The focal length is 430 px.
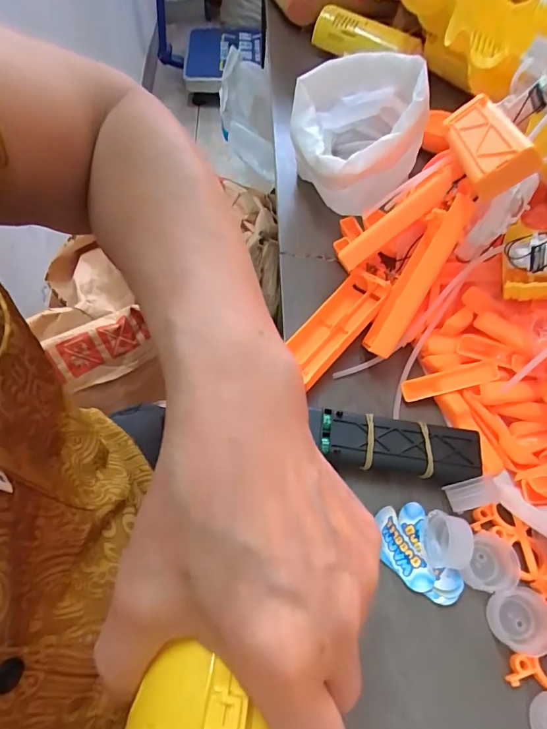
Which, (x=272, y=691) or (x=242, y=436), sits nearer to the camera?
(x=272, y=691)

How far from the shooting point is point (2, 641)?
0.565ft

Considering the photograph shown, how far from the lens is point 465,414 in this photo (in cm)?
27.9

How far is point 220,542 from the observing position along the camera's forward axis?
120mm

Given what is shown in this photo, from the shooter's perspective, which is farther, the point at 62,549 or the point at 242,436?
the point at 62,549

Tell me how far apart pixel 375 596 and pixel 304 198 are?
32.0 cm

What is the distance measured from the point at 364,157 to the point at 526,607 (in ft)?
1.012

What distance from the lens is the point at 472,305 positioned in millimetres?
296

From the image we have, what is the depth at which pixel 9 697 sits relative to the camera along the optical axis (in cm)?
17.5

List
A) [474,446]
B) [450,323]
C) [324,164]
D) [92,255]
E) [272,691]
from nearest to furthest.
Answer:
[272,691] < [474,446] < [450,323] < [324,164] < [92,255]

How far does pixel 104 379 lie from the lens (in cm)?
57.4

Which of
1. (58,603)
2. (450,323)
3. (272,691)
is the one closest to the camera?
(272,691)

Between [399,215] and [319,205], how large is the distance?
4.21 inches

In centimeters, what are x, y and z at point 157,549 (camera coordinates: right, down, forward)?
(-3.4, 5.4, 12.5)

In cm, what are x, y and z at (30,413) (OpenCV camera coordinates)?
(-11.9, 2.4, 20.9)

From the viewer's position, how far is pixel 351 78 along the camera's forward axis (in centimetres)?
37.3

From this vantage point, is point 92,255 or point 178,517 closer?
point 178,517

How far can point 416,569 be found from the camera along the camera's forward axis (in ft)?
0.782

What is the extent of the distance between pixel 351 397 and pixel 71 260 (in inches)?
24.78

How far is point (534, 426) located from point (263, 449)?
0.211m

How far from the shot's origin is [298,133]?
0.358m

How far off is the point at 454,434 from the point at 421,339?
0.240ft

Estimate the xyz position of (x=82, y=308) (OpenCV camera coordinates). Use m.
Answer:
(-0.273, -0.081, 0.613)
